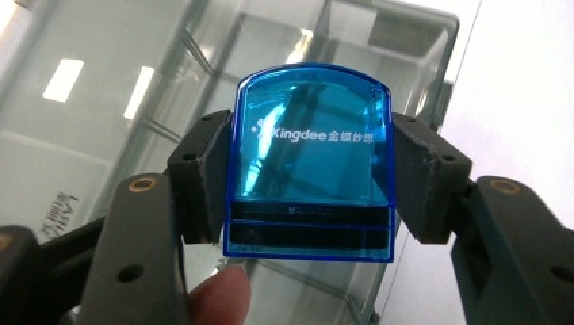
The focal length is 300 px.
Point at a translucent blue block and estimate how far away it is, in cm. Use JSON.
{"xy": [309, 202], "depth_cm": 8.4}
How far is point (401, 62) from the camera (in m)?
0.18
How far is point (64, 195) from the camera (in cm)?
17.8
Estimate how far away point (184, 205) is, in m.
0.08
